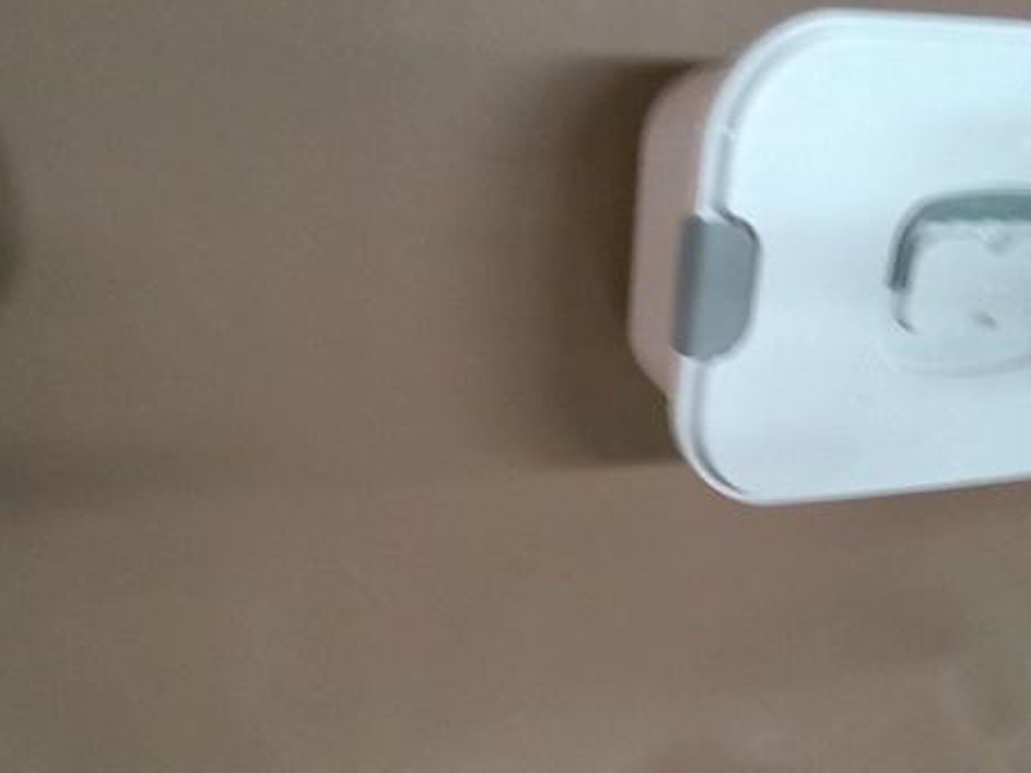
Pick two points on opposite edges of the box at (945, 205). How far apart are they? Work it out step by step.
Real size ~ 24.1 cm
Edge pixels: (926, 491), (958, 18)
Apparent size = sqrt((958 - 926)**2 + (491 - 18)**2) = 474 px
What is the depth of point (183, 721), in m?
0.592
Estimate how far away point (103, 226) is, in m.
0.460
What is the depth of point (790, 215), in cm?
39.7
